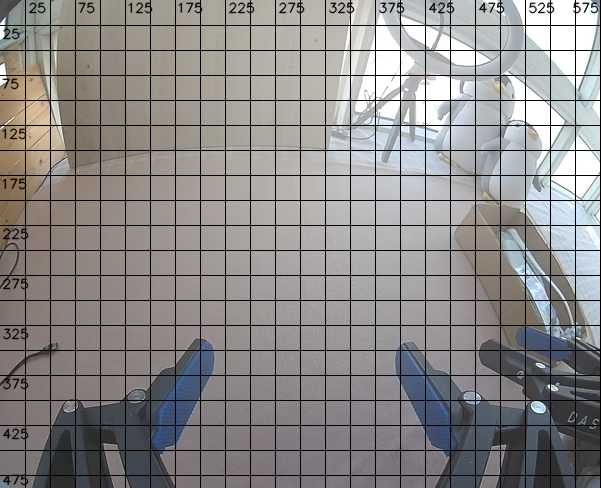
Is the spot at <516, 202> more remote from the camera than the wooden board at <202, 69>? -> Yes
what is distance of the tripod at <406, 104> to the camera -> Roughly 432 mm
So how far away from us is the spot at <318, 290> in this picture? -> Roughly 270 mm
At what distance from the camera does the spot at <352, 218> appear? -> Roughly 351 mm
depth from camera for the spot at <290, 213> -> Roughly 342 mm
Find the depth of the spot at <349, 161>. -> Roughly 455 mm
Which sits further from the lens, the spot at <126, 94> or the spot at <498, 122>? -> The spot at <498, 122>
